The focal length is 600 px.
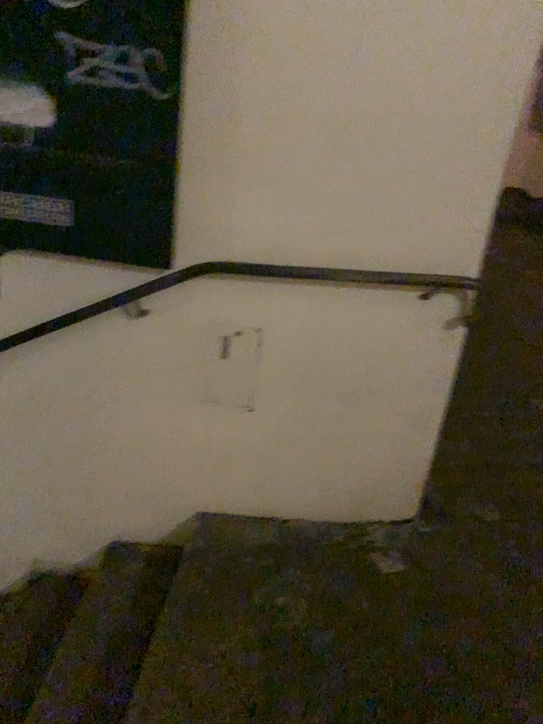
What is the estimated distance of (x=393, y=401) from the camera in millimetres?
1855

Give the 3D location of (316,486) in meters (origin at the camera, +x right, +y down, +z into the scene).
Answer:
(0.15, 0.44, 1.99)

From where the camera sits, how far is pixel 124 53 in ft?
4.72

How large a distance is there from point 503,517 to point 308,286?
111 centimetres

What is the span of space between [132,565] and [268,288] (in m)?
1.03

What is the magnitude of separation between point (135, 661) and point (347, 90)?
1.62m

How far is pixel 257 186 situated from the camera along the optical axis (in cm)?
161

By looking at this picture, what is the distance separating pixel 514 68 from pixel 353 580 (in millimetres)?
1452

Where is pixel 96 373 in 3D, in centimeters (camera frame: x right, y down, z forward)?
(-54, 6, 187)

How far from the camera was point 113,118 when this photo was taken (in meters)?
1.50

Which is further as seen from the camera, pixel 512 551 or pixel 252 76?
pixel 512 551

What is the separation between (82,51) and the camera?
1.44 meters

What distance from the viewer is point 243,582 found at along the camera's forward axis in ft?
5.78

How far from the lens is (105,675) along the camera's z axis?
1635 mm

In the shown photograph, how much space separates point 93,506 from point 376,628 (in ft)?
3.41

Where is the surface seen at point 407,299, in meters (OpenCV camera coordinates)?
(0.39, -0.16, 1.72)

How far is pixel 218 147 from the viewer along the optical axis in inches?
62.0

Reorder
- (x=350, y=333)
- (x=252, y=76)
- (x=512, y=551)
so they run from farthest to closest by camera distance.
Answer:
(x=512, y=551), (x=350, y=333), (x=252, y=76)

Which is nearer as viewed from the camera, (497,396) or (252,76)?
(252,76)

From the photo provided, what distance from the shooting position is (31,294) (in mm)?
1770

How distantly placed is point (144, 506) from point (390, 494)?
84 cm

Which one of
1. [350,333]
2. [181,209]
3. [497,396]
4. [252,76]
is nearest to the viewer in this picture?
[252,76]
